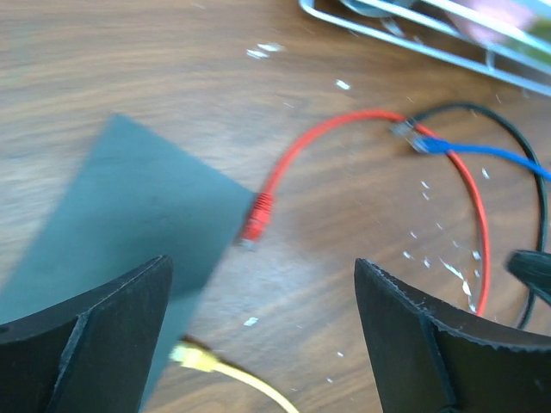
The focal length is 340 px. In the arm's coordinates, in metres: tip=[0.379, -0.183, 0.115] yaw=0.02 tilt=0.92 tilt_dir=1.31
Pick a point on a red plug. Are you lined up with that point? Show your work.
Red plug: pixel (256, 223)
Going straight down, the gripper lands at: (227, 249)
Gap right in the picture ≈ 0.023 m
Gap up in the picture ≈ 0.018 m
Picture right, in the arm's axes = (cos(yaw), sin(yaw)) = (cos(0.02), sin(0.02)) = (1.000, 0.020)
Picture up, in the arm's axes = (-sin(yaw), cos(yaw)) = (-0.020, 1.000)
Move = gap right × picture right + gap up × picture up = 0.023 × (1.000, 0.020) + 0.018 × (-0.020, 1.000) = (0.023, 0.018) m
Target = tip + move = (0.379, -0.183) + (0.023, 0.018) = (0.402, -0.165) m
Length of the move = √(0.023² + 0.018²) = 0.029 m
Lined up (within 0.02 m)? 0.029 ≥ 0.02, so no
